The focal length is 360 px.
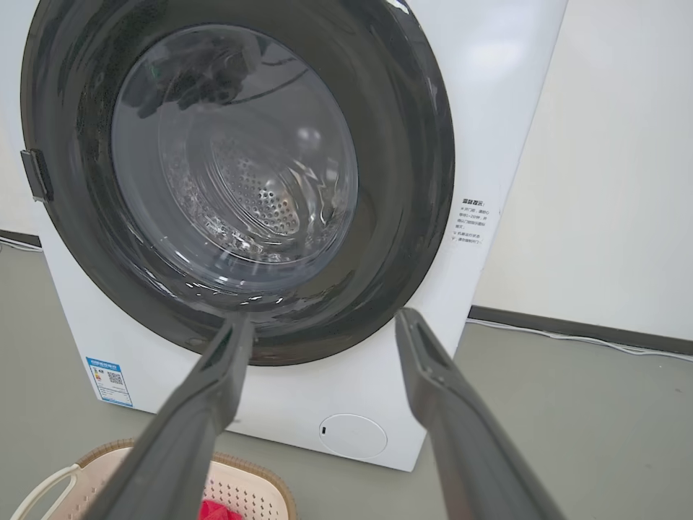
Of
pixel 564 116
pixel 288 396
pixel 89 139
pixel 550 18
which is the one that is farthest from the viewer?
pixel 564 116

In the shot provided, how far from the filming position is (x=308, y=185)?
17.28 inches

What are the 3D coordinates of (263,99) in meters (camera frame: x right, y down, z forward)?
(-0.093, -0.180, 0.394)

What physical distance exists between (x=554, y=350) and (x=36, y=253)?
1.711 meters

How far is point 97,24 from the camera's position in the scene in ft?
1.124

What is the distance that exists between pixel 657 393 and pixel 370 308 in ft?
2.728

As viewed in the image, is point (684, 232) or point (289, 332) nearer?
point (289, 332)

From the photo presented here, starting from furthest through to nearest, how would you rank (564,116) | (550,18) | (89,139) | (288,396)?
(564,116), (288,396), (89,139), (550,18)

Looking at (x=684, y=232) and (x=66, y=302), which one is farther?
(x=684, y=232)

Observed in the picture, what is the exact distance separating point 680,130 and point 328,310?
830 mm

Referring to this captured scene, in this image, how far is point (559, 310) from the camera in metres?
1.010

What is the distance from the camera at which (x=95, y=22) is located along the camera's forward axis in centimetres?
34.1

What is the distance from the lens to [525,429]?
735mm

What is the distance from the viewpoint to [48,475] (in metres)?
0.553

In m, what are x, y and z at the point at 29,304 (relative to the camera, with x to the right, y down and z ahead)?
(-0.921, 0.130, 0.951)

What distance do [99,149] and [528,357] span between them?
98.9cm

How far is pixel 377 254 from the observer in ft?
1.343

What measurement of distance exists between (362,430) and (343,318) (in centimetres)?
24.5

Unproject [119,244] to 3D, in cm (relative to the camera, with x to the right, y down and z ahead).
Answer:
(-31.4, -2.1, 46.9)

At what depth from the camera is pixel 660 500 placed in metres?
0.625

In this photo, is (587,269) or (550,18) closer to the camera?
(550,18)

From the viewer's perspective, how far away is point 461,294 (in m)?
0.437

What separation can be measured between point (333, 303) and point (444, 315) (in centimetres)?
13.8
